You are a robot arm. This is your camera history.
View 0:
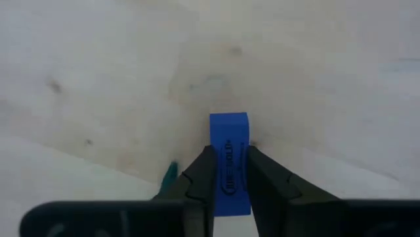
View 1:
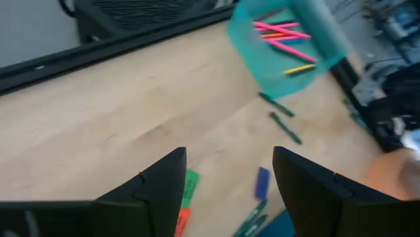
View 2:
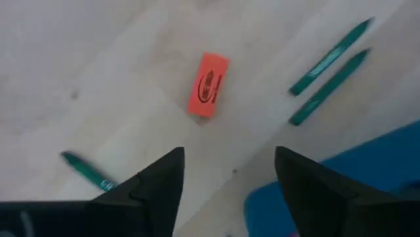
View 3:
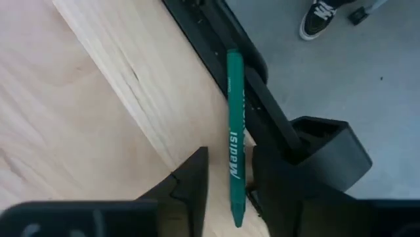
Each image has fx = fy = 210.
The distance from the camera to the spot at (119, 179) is ten centimetres.
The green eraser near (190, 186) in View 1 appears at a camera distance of twenty-nine centimetres.
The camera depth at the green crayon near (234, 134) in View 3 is nine centimetres.
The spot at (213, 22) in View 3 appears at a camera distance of eight centimetres.
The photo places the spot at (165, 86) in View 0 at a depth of eleven centimetres.
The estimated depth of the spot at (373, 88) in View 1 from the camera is fifty-six centimetres.
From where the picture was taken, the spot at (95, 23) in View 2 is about fifteen centimetres away.
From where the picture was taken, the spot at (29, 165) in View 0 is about twelve centimetres away.
